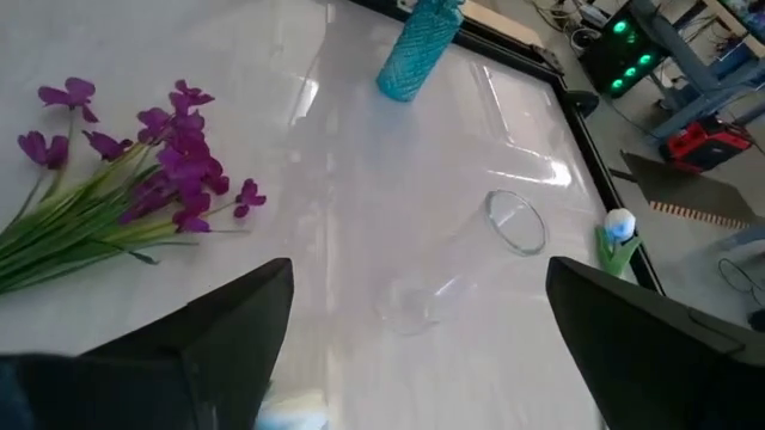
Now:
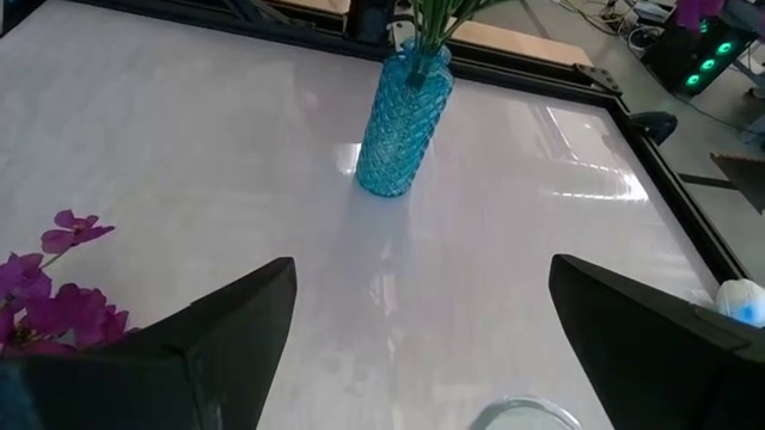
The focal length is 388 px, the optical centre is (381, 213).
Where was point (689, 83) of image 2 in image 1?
[613, 85]
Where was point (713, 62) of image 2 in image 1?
[634, 70]
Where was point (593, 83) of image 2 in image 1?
[544, 61]
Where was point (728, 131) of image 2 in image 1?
[636, 133]
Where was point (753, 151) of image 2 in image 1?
[653, 152]
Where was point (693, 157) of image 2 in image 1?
[607, 149]
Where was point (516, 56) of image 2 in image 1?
[488, 29]
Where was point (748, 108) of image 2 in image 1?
[654, 115]
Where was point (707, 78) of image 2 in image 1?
[627, 83]
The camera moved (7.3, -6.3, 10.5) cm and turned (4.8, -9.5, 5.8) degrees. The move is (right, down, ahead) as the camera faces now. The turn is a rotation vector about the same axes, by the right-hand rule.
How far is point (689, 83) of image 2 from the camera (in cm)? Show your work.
Match in image 1: (613, 85)
Lens distortion: small
Corrected for the turn = (613, 85) rotated by (-4.8, 9.5, -5.8) degrees = (688, 79)
Shift in y = 79 − 83 = -4 px, too small to triangulate
Depth by eye ≈ 288.4 cm
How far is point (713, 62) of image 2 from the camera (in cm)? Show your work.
Match in image 1: (634, 70)
Lens distortion: small
Corrected for the turn = (634, 70) rotated by (-4.8, 9.5, -5.8) degrees = (710, 60)
Shift in x = 710 − 713 = -3 px, too small to triangulate
Depth by eye ≈ 277.7 cm
